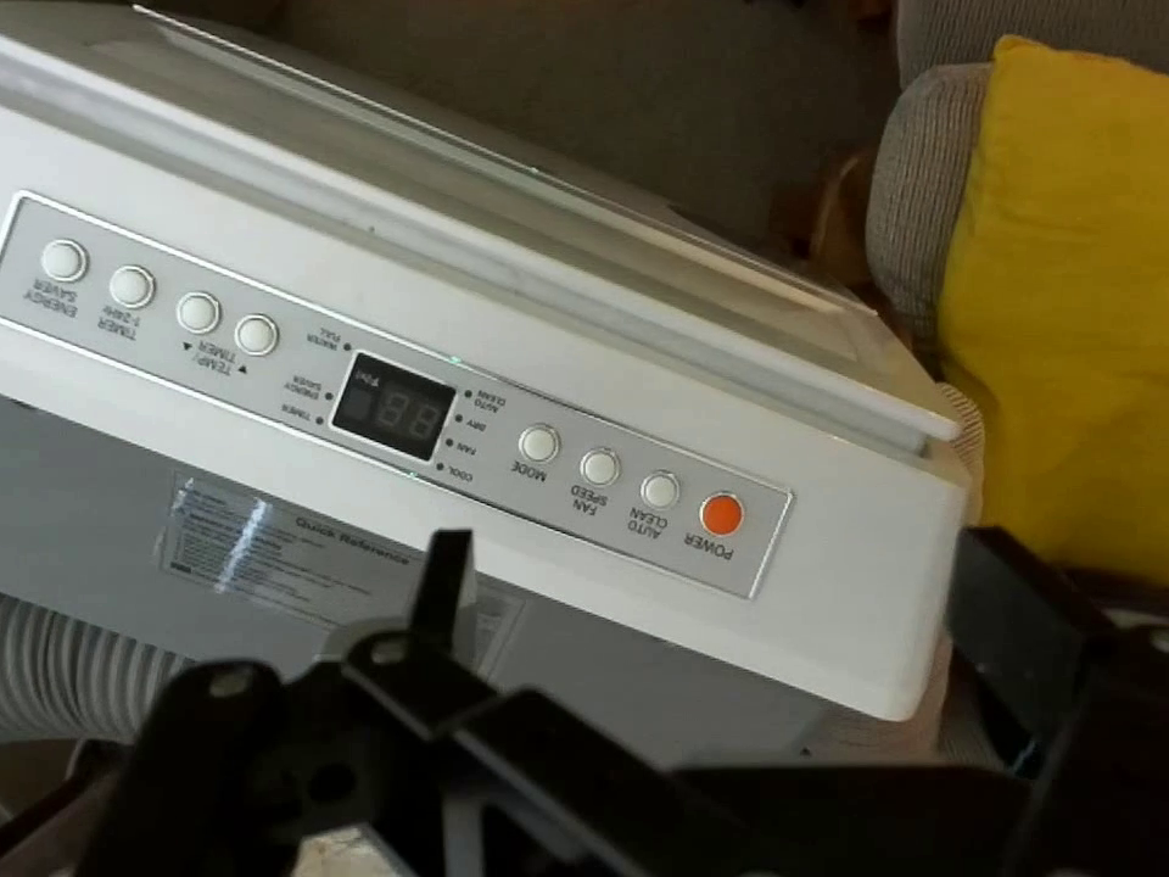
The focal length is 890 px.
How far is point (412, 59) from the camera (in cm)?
108.9
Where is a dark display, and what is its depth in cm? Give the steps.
Pixel: (396, 403)
Opposite edges: (344, 388), (442, 425)
Size in pixels = sqrt((442 - 344)**2 + (425 - 388)**2) = 105 px
Actual size ~ 4.0 cm
Distance from the camera = focal length * actual size / size in pixels = 890 * 4.0 / 105 = 33.9 cm
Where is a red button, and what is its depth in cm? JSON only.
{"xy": [721, 513], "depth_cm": 35.8}
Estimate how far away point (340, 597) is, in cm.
39.5
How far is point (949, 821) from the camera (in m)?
0.087
